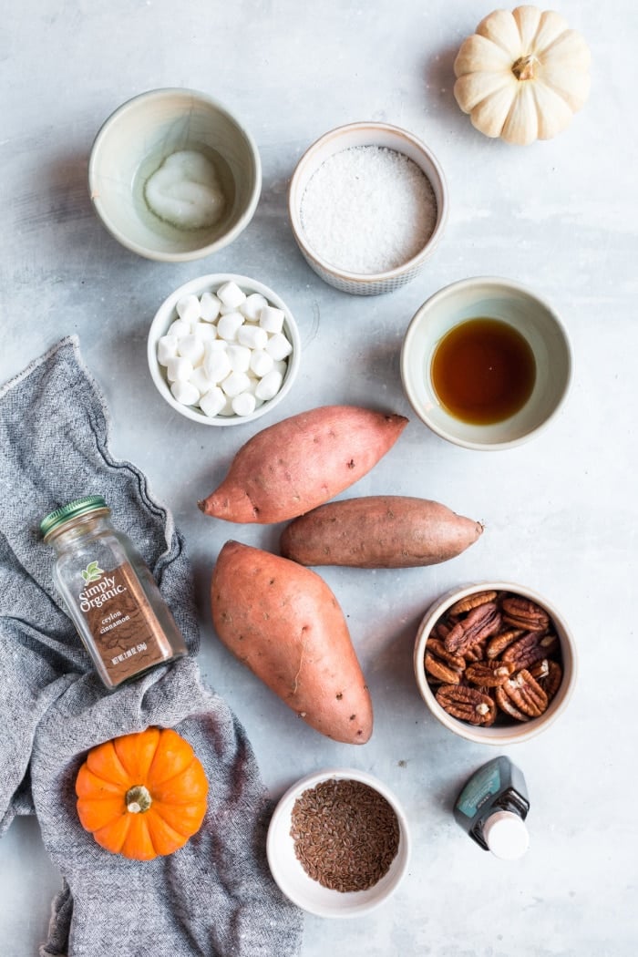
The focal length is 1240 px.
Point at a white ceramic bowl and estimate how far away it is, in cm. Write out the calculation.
Location: (149, 151)
Opposite edges: (97, 212), (246, 130)
Size in the image = √((246 - 97)² + (212 - 130)²) = 170 px
Actual size ≈ 10.5 cm
Distance = focal length · actual size / size in the image = 1240 · 10.5 / 170 = 76.6 cm
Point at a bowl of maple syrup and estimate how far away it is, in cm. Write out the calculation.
Location: (485, 363)
Opposite edges: (439, 290), (530, 436)
Size in the image = √((530 - 439)² + (436 - 290)²) = 172 px
Actual size ≈ 10.7 cm
Distance = focal length · actual size / size in the image = 1240 · 10.7 / 172 = 77.1 cm
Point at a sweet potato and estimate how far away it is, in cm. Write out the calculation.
Location: (303, 463)
Opposite edges: (203, 511), (402, 416)
Size in the image = √((402 - 203)² + (511 - 416)²) = 221 px
Actual size ≈ 13.3 cm
Distance = focal length · actual size / size in the image = 1240 · 13.3 / 221 = 74.6 cm
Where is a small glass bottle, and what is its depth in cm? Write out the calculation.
Location: (109, 592)
Opposite edges: (66, 506), (148, 669)
Size in the image = √((148 - 66)² + (669 - 506)²) = 182 px
Actual size ≈ 10.9 cm
Distance = focal length · actual size / size in the image = 1240 · 10.9 / 182 = 74.3 cm
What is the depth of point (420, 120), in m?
0.80
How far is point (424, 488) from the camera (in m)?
0.80
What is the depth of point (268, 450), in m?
0.74
